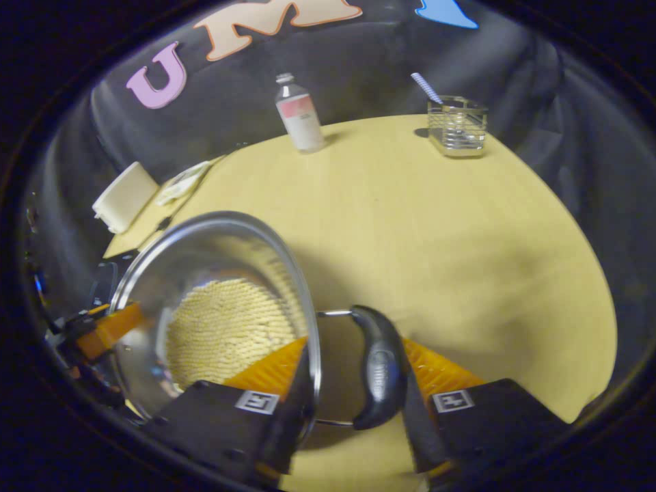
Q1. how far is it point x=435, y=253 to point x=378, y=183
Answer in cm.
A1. about 13.9 centimetres

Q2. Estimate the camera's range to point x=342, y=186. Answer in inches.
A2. about 11.6 inches

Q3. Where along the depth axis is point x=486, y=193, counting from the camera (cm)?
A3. about 21.5 centimetres

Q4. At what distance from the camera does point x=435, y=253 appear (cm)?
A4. about 19.1 centimetres

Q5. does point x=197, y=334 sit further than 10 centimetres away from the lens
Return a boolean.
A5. true

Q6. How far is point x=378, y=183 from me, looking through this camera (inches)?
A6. about 10.9 inches

